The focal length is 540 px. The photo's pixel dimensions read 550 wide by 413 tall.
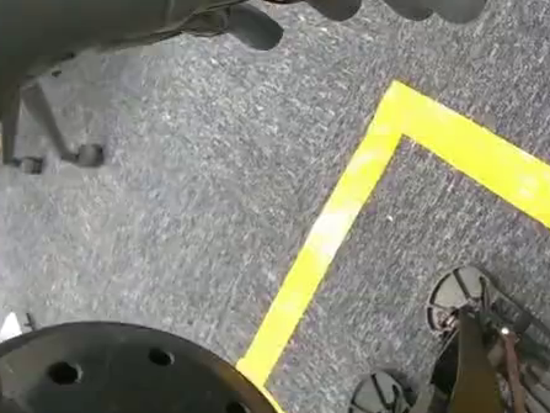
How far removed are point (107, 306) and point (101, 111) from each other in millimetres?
265

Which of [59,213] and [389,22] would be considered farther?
[59,213]

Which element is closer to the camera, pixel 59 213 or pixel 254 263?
pixel 254 263

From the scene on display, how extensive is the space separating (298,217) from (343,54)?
0.567 feet

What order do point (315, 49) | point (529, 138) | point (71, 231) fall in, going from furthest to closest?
point (71, 231) → point (315, 49) → point (529, 138)

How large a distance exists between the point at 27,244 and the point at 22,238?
0.018 meters

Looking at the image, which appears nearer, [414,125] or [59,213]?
[414,125]

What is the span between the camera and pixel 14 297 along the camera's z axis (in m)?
0.878

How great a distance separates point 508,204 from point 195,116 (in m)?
0.386

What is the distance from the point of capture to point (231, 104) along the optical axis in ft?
2.045

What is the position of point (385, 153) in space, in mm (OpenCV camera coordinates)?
(106, -50, 498)

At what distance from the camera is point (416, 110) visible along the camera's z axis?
18.94 inches

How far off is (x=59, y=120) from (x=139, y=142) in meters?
0.190

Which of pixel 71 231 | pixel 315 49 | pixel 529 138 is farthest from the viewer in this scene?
pixel 71 231

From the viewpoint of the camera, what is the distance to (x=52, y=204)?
0.830 metres

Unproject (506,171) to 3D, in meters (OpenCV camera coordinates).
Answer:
(0.195, -0.029, 0.427)

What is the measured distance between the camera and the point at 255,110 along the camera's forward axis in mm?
601

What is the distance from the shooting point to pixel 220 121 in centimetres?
63.3

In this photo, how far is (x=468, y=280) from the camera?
0.438 meters

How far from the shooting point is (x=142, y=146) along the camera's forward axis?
0.716 m

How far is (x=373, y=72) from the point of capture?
51.1 cm

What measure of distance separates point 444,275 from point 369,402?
13.9 cm

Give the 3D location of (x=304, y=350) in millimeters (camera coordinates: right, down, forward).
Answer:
(31, 143, 542)
